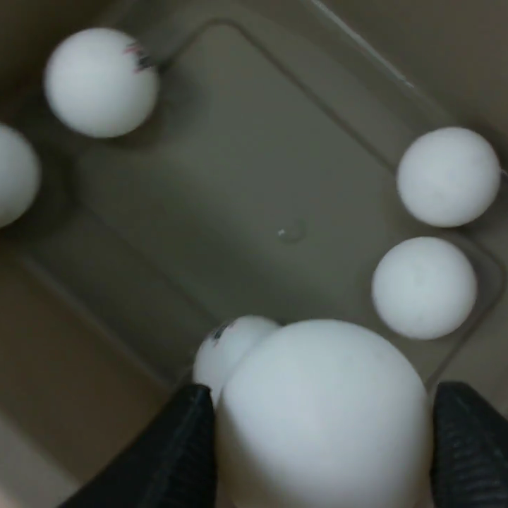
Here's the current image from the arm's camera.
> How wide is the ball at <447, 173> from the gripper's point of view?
39 mm
